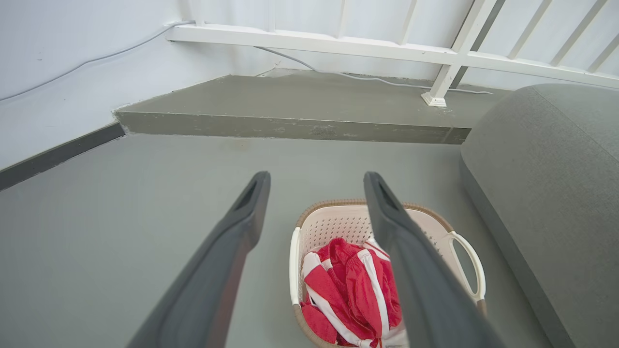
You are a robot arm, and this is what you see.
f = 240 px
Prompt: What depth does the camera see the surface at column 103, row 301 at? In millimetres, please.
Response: Somewhere near 398 millimetres.

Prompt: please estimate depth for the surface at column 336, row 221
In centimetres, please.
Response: Maybe 45.7 centimetres.

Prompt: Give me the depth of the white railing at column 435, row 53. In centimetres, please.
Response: Depth: 71.5 centimetres.

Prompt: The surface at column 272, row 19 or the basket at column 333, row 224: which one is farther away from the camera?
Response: Looks like the surface at column 272, row 19.

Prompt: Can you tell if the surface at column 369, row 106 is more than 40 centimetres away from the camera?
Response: yes

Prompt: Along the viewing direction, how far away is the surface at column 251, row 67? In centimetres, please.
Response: I'd estimate 88.8 centimetres.

